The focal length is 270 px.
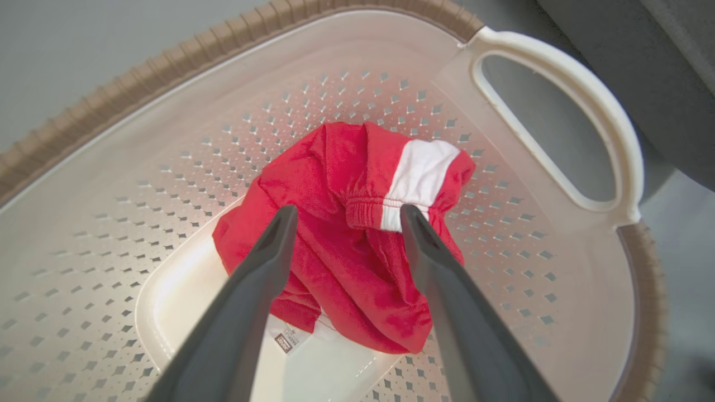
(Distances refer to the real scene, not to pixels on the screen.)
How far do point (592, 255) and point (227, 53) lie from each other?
0.687ft

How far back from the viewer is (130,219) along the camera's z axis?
16.1 centimetres

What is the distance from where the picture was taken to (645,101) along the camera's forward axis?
0.259 meters

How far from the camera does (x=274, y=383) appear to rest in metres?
0.226

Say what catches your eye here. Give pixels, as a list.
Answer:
- white trim band [419, 170]

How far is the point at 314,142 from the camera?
0.635 feet

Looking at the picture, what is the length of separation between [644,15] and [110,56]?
1.599 ft

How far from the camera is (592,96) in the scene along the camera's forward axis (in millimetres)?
109

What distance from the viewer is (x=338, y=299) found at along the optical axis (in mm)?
177

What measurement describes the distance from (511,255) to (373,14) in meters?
0.175

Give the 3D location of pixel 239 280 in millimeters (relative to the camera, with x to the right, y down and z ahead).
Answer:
(-31, 23, 72)

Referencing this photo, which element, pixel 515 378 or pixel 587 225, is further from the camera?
pixel 587 225

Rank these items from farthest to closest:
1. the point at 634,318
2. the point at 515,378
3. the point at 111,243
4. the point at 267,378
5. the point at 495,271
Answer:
the point at 267,378 → the point at 495,271 → the point at 111,243 → the point at 634,318 → the point at 515,378

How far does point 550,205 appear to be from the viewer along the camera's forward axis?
0.154 metres

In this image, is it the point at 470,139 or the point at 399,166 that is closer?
the point at 399,166

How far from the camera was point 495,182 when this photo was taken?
0.178 meters

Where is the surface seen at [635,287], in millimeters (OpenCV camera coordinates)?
(135, 47, 126)

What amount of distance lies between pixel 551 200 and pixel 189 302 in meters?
0.278
